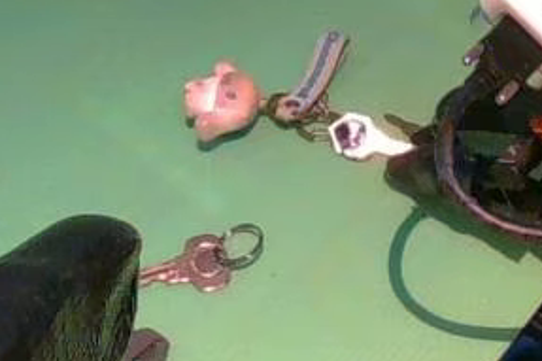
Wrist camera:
How much is the width of the pink figure charm?
=> 1.5in
How far from the camera would you say the pink figure charm is?
=> 14.5in
